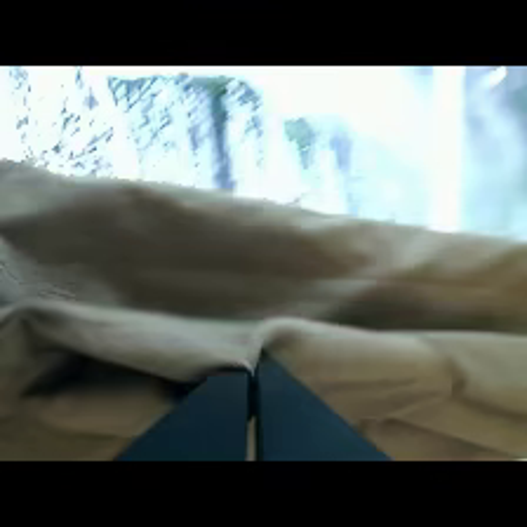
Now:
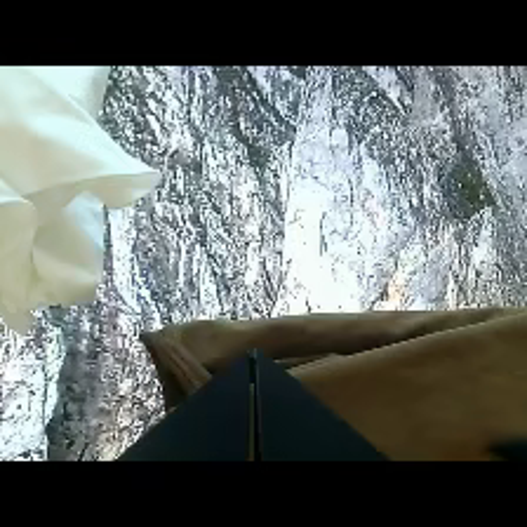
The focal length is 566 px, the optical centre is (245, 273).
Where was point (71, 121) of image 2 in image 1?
out of view
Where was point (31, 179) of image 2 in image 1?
out of view
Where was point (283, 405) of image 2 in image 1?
on the gripper
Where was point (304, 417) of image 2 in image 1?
on the gripper
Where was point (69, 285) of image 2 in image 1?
out of view
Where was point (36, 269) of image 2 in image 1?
out of view
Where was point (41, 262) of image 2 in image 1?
out of view
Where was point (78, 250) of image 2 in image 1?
out of view
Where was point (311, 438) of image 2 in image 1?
on the gripper
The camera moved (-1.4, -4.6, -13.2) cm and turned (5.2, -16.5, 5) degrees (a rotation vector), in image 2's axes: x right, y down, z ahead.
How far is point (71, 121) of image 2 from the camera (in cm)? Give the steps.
Match in image 1: out of view, so can't triangulate
Depth by eye: about 33.2 cm
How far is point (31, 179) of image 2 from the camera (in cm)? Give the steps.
Match in image 1: out of view, so can't triangulate
Depth by eye: about 31.6 cm
